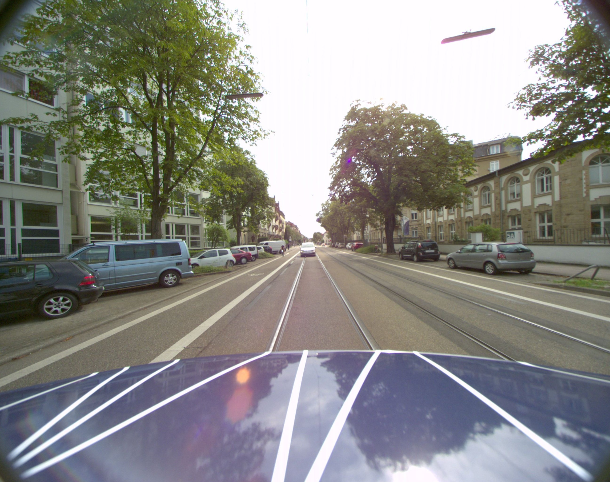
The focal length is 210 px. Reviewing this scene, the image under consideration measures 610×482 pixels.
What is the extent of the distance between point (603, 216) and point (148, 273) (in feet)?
92.4

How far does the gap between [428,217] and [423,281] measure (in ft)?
98.2

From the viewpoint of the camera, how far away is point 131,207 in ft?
61.2

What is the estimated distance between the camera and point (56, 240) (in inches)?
474

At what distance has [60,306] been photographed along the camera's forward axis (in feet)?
17.1

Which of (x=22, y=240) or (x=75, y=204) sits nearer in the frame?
(x=22, y=240)

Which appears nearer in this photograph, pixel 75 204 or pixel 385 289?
pixel 385 289

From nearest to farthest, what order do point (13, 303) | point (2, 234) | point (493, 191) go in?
point (13, 303)
point (2, 234)
point (493, 191)

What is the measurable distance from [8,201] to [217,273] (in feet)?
34.6

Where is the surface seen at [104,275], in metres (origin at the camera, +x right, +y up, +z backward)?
(-6.84, -1.10, -7.25)

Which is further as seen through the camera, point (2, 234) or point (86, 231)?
point (86, 231)

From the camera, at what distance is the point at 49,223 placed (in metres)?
13.3

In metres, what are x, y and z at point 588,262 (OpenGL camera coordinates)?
(12.91, -0.88, -9.80)

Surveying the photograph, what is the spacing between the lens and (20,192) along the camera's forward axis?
10.9 meters

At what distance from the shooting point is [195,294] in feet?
26.0

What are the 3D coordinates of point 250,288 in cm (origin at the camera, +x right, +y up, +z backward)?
(-219, -177, -837)

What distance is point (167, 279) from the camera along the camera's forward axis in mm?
8512

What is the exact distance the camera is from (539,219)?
58.5 ft

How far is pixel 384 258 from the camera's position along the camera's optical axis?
2162 centimetres

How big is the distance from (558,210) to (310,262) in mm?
19229

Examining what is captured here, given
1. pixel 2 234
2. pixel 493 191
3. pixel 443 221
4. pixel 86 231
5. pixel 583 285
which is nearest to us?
pixel 583 285

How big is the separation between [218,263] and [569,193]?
25.4 metres

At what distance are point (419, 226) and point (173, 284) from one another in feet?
150
